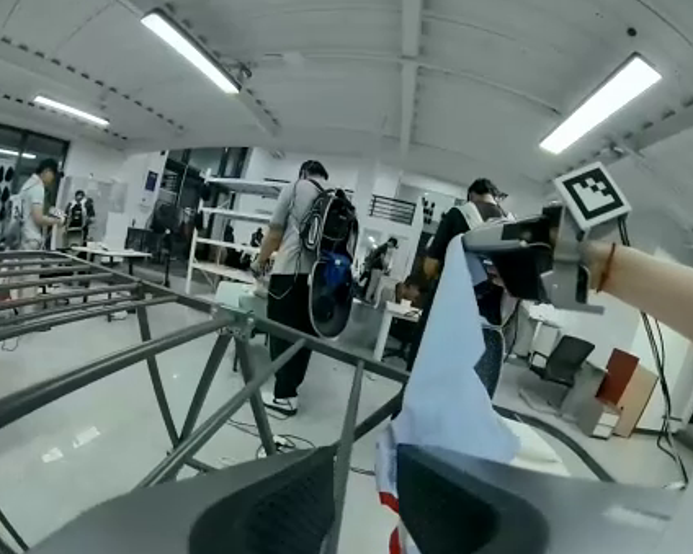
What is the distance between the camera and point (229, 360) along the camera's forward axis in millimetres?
1958

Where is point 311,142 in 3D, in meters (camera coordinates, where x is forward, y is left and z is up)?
(3.535, 0.521, 1.980)

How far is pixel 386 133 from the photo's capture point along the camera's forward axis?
10.475 ft

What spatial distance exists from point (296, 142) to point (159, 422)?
3779 millimetres

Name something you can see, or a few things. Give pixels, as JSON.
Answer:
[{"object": "garment", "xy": [448, 371]}]

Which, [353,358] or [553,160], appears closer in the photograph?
[353,358]

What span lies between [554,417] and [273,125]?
5413 millimetres

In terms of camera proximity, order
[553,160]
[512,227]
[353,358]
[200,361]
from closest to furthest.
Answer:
1. [512,227]
2. [353,358]
3. [200,361]
4. [553,160]

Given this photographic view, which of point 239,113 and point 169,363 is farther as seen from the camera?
point 239,113

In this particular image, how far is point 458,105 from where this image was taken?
2195 millimetres

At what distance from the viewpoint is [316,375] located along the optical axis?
2.16m

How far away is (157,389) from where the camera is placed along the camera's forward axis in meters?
0.43

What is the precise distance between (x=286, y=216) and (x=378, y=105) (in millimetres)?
2048

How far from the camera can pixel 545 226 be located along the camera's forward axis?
0.23 meters

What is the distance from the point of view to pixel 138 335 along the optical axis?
2.05 m

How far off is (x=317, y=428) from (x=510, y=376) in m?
3.11

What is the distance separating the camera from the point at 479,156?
9.693 feet

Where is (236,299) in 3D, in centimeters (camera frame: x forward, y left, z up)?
(183.8, 85.3, -15.7)
